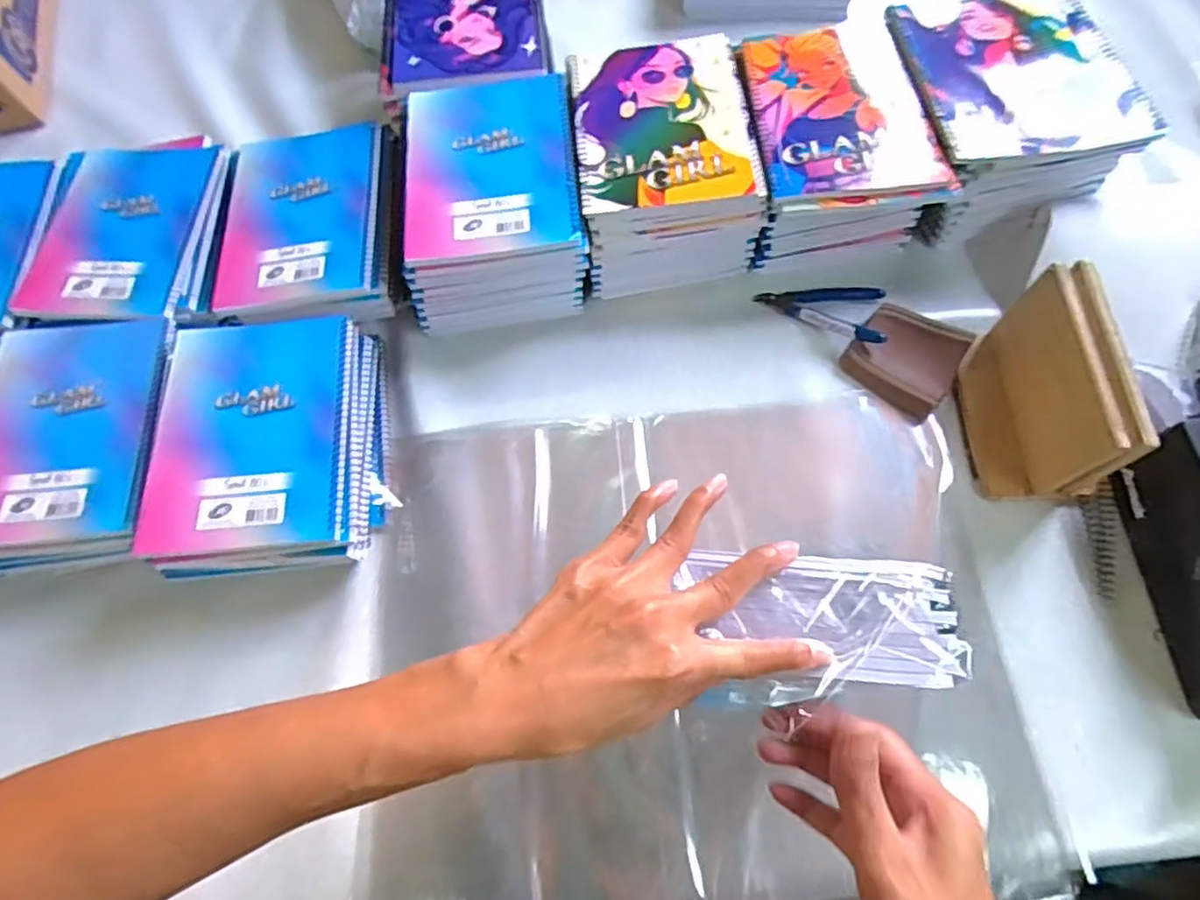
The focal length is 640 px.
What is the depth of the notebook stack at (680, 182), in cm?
62.6
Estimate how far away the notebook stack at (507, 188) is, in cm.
62.0
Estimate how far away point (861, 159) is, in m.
0.557
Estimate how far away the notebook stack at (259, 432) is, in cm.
54.9
